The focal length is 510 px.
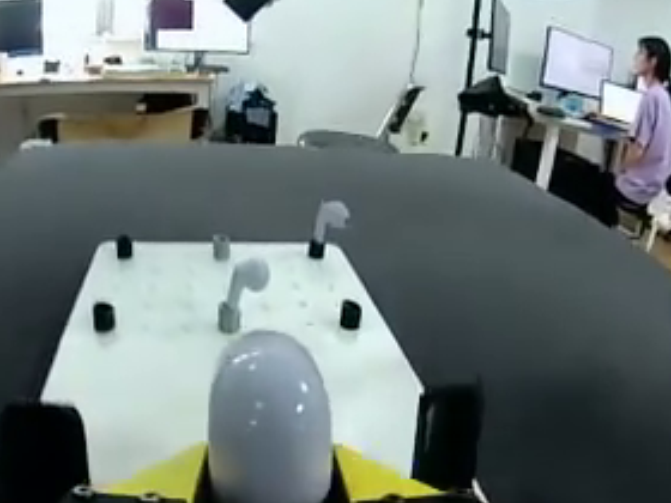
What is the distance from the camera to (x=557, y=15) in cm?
273.3

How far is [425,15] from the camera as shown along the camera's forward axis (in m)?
2.777

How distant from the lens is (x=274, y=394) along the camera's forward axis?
9.0 cm

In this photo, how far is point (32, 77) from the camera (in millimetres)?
1924

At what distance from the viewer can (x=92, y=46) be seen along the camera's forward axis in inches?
93.63

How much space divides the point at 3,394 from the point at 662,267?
52.3 cm

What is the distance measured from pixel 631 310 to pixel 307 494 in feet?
1.044

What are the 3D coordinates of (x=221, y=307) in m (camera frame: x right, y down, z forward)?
(-0.053, 0.026, 0.231)

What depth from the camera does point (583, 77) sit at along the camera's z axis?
103.38 inches

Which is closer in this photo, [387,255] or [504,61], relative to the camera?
[387,255]

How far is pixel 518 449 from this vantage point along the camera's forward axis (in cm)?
18.7

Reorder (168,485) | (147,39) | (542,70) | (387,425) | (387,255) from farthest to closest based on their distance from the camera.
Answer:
(542,70), (147,39), (387,255), (387,425), (168,485)

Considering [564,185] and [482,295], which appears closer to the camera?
[482,295]

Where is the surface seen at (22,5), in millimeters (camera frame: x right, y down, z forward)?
(-1583, -1310, 2034)

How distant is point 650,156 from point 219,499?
2.425m

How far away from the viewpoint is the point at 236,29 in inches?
95.46

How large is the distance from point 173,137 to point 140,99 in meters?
1.279

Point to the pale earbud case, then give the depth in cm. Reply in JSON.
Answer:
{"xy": [267, 437], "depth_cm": 8.8}
